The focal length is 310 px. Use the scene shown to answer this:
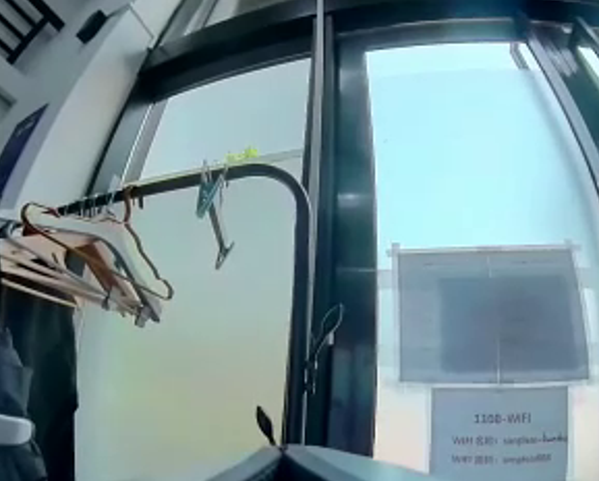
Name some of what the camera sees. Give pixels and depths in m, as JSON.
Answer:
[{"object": "coat stand pole", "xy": [299, 338], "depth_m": 0.376}]

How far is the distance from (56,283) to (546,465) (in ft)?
3.207

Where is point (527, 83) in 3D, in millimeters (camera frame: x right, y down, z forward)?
(682, -492, 805)

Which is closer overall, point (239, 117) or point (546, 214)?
point (546, 214)

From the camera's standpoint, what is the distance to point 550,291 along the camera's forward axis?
0.561 meters

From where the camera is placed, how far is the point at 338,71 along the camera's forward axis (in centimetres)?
101.2

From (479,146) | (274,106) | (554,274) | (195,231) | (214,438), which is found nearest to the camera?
(554,274)

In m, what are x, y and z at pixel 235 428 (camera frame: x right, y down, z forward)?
(-0.148, 0.430, 0.633)

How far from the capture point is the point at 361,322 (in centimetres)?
64.8

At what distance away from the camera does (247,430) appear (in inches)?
24.54

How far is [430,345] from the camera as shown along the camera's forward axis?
59.1 cm

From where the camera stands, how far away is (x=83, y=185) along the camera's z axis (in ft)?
3.480

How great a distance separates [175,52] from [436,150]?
121.3 cm

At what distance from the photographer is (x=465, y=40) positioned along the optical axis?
0.949m

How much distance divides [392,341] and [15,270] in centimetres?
70.1

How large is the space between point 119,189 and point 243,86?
0.836 meters

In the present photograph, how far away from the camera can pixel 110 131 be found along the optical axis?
119.1 cm

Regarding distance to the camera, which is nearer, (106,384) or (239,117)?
(106,384)
